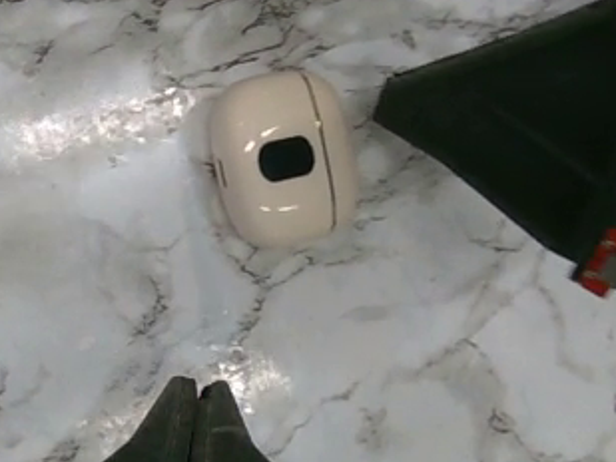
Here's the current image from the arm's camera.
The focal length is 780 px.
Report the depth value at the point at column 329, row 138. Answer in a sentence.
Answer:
Measured from the camera, the point at column 329, row 138 is 246 millimeters away.
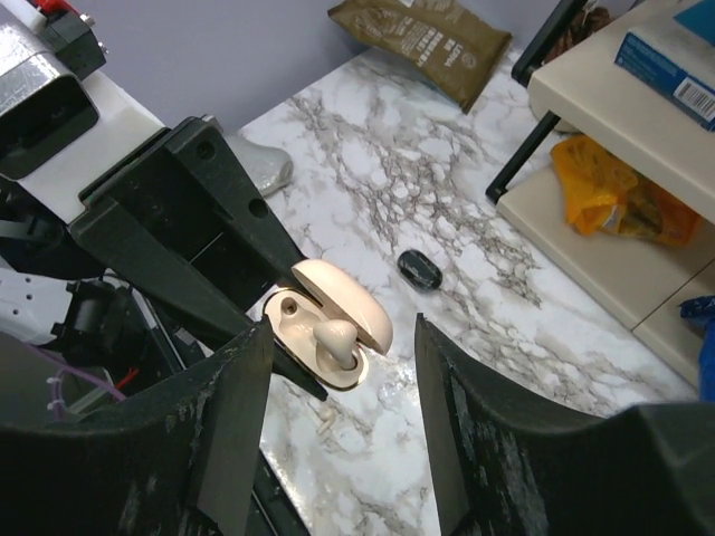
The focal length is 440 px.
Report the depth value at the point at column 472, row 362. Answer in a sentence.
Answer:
Measured from the camera, the point at column 472, row 362 is 102 millimeters away.
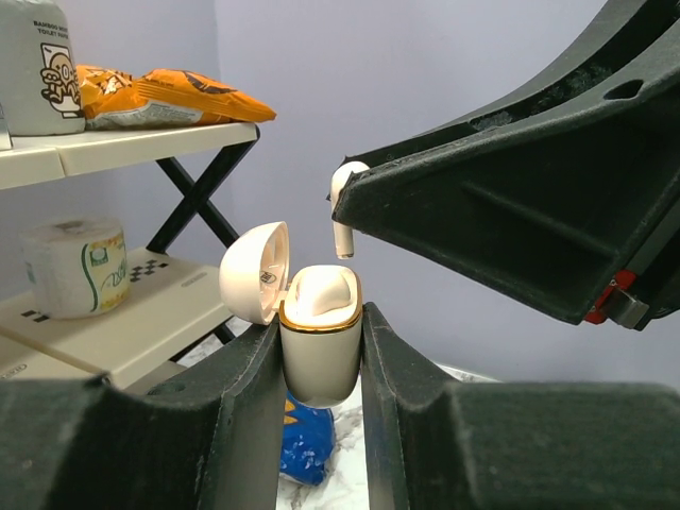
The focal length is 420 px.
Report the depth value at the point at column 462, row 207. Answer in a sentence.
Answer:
Measured from the camera, the point at column 462, row 207 is 121 millimeters away.
